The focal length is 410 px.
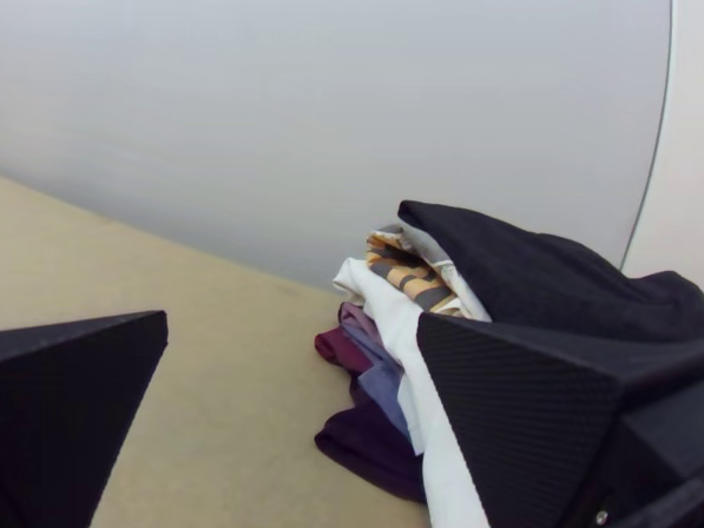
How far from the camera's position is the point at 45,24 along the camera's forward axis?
475 mm

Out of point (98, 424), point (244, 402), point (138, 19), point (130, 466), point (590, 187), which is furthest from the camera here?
point (590, 187)

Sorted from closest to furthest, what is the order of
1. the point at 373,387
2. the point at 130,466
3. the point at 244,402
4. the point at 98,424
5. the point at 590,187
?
the point at 98,424, the point at 130,466, the point at 244,402, the point at 373,387, the point at 590,187

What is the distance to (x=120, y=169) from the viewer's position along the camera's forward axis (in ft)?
1.862

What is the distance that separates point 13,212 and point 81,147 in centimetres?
18.6

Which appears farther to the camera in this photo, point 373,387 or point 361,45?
point 361,45

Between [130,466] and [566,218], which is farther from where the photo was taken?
[566,218]

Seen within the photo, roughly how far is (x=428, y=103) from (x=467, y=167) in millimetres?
116

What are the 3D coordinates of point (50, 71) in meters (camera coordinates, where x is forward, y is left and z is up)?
(0.505, 0.525, 0.331)

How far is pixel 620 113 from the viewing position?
1.918 feet

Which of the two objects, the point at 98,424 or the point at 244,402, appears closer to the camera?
the point at 98,424

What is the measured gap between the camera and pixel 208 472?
219mm

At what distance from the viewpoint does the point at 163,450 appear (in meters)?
0.219

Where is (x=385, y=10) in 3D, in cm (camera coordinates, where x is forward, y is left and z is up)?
(51.7, -6.1, 37.4)

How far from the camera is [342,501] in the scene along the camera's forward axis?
235 millimetres

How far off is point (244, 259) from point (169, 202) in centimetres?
15.3

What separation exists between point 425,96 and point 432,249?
34.2 cm

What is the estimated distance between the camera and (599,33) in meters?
0.537

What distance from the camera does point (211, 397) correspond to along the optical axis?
28.8 cm

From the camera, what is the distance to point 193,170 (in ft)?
1.888

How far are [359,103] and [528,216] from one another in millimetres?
333

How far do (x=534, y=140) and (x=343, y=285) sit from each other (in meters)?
0.434

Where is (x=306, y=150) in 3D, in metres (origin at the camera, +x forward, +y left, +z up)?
(0.576, 0.066, 0.167)
